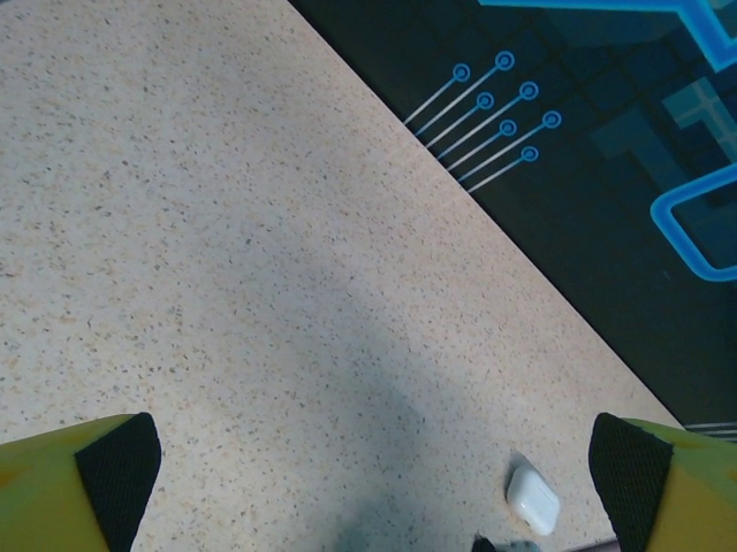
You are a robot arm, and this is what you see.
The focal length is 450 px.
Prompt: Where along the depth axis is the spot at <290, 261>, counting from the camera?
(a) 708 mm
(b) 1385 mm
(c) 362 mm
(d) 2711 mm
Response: c

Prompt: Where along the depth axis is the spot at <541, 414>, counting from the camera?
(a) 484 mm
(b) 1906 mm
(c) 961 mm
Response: a

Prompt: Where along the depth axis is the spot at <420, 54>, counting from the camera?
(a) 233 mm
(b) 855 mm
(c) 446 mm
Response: c

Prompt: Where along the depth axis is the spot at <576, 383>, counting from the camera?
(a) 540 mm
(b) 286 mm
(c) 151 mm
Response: a

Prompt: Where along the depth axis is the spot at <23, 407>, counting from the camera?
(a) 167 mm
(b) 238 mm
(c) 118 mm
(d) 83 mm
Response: b

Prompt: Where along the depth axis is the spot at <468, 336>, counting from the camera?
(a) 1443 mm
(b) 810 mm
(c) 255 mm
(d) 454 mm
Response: d

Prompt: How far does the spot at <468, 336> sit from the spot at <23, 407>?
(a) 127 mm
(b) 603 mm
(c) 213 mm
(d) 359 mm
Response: d

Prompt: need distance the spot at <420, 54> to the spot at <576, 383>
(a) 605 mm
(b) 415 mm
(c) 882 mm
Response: b

